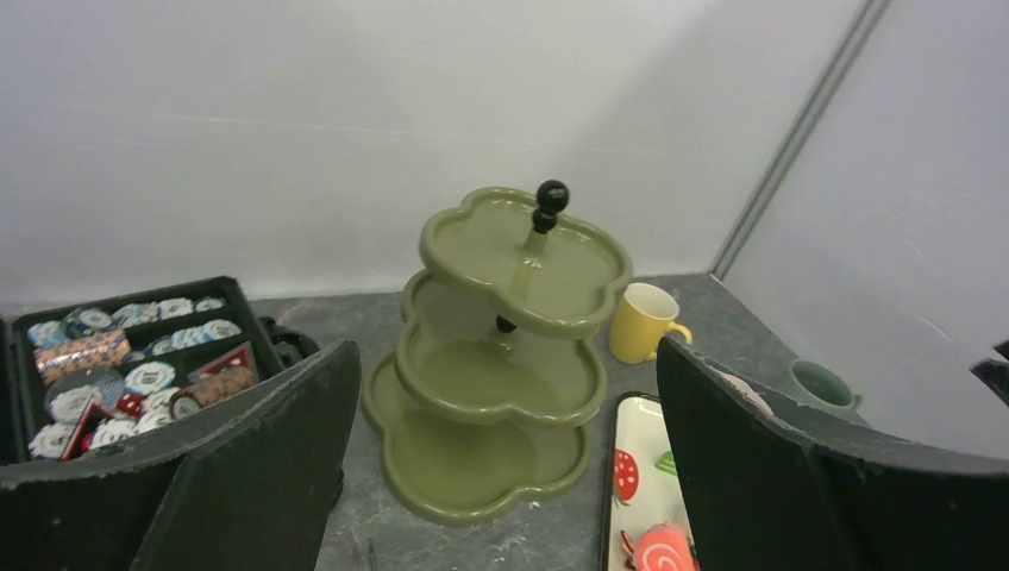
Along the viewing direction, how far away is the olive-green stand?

48.7 cm.

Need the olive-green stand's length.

34.2 cm.

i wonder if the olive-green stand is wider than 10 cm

Yes.

